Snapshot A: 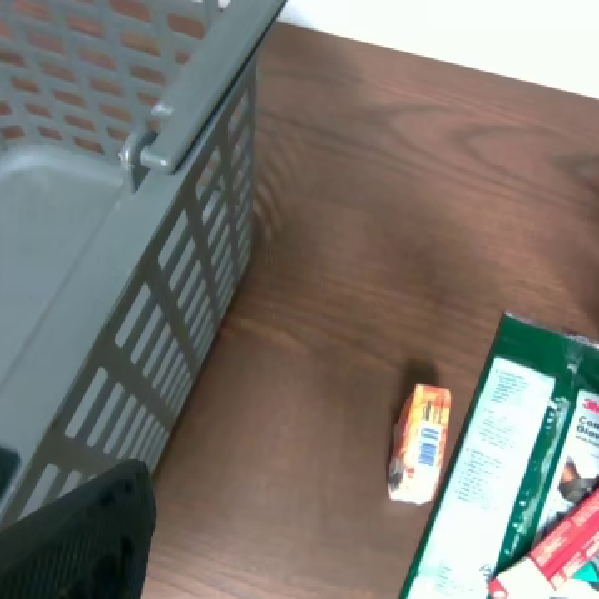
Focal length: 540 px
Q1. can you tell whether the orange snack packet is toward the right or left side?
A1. Right.

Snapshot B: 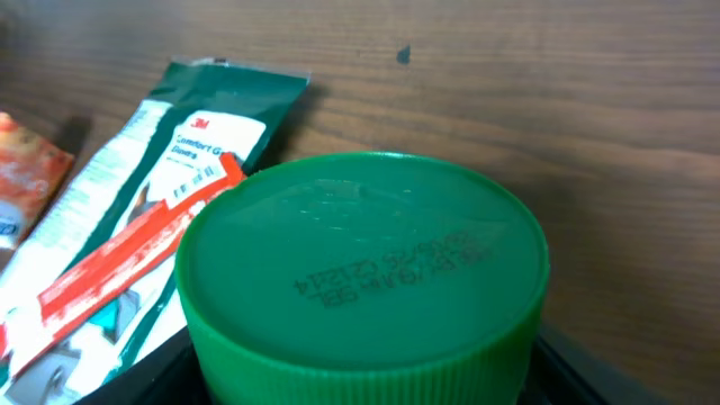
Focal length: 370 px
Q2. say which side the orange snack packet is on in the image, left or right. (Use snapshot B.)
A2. Left.

